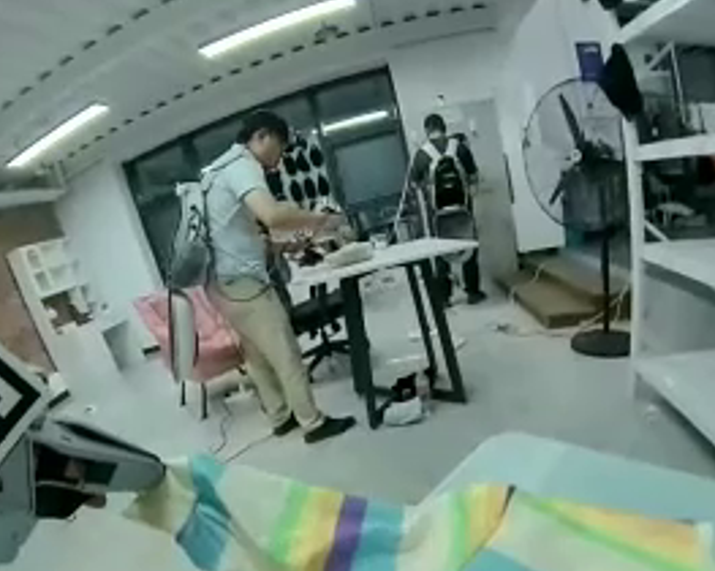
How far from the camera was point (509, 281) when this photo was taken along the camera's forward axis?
3867 mm

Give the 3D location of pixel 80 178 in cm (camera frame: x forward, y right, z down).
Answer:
(499.2, -351.4, -160.3)

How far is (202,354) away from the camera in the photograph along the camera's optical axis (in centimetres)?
252.8

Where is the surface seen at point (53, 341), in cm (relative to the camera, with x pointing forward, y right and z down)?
(437.0, -369.2, 43.8)

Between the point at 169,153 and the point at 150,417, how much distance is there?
351.9 centimetres

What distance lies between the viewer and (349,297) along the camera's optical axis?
1857 millimetres

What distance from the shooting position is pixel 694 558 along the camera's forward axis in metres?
0.214

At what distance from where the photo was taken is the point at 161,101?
185.90 inches

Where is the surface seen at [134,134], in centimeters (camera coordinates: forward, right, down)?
(491.1, -266.1, -199.2)

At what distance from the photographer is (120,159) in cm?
494.4

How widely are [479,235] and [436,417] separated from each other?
2891 millimetres

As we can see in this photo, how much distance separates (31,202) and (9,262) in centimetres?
87.9

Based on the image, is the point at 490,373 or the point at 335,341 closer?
the point at 490,373

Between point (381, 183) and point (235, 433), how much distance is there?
357.9cm

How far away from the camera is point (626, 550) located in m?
0.241

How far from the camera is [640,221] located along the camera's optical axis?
1.481m

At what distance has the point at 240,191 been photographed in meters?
1.698

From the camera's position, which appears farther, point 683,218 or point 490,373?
point 683,218

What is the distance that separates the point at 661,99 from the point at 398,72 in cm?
288.0

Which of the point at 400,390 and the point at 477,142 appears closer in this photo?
the point at 400,390

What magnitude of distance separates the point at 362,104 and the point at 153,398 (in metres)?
3.829

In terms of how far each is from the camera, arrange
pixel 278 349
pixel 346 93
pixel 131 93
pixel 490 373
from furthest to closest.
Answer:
pixel 346 93
pixel 131 93
pixel 490 373
pixel 278 349

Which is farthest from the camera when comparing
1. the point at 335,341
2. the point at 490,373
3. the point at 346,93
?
the point at 346,93
